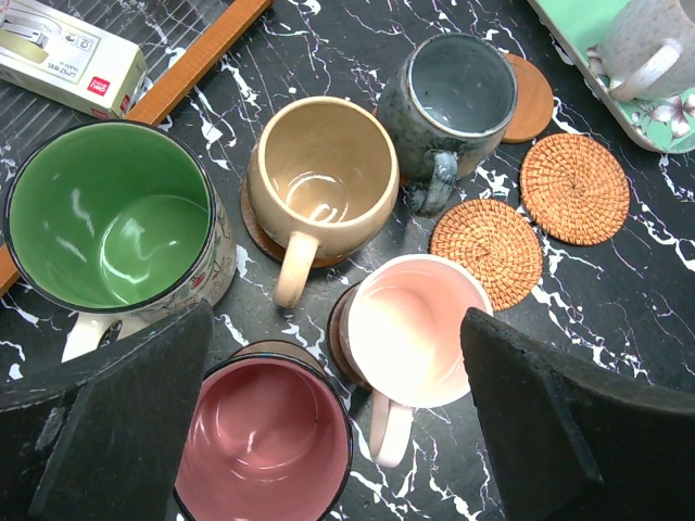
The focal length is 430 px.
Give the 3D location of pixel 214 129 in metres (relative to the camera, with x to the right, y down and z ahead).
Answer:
(-0.104, -0.112, 0.354)

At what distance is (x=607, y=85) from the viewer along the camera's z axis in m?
0.409

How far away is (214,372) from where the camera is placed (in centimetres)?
19.9

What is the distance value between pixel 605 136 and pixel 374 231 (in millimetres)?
287

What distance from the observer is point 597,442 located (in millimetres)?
69

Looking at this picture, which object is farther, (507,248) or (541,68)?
(541,68)

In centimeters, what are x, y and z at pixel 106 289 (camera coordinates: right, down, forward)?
(-16.0, 1.8, 29.1)

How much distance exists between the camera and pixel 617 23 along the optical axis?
39.2 centimetres

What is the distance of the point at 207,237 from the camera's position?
21.5 centimetres

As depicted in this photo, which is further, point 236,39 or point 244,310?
point 236,39

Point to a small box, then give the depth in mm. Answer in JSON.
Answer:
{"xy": [71, 60], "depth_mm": 306}

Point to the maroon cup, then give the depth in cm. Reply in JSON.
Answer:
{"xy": [263, 444], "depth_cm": 30.3}

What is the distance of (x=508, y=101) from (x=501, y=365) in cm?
24.1

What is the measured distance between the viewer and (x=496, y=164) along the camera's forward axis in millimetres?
382

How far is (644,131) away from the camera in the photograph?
1.328ft

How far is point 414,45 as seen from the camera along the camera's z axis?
0.396 m

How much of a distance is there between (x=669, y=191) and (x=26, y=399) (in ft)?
1.647

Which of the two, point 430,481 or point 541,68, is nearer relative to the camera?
point 430,481
